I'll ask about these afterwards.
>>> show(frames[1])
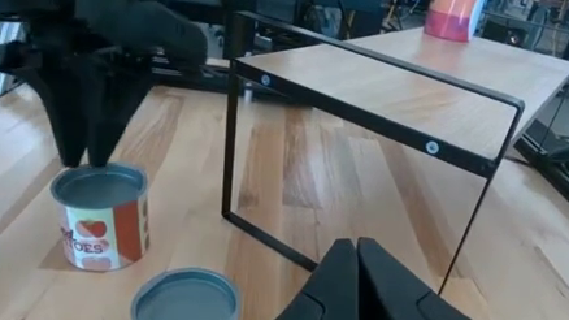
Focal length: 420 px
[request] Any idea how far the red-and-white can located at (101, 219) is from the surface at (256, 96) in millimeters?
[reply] 414 millimetres
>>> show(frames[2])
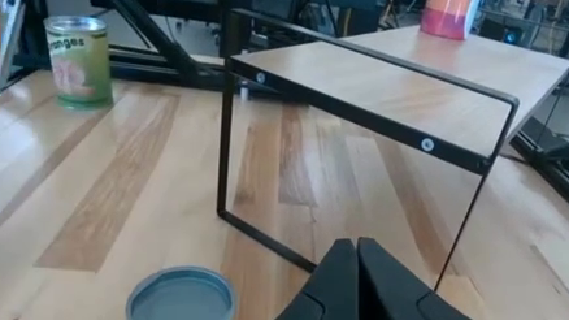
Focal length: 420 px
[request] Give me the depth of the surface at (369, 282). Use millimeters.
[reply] 77 millimetres
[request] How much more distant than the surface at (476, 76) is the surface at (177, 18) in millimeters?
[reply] 687 millimetres
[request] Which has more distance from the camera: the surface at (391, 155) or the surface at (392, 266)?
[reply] the surface at (391, 155)
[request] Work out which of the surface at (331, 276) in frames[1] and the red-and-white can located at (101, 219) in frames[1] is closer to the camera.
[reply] the surface at (331, 276) in frames[1]
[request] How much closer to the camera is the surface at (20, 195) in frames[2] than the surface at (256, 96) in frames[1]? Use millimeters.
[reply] 292 millimetres
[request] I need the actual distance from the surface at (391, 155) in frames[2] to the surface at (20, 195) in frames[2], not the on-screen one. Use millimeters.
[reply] 411 millimetres
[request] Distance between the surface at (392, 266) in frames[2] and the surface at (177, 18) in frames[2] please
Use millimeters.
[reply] 1088 millimetres
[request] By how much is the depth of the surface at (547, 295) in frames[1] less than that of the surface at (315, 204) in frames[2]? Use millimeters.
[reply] 82 millimetres
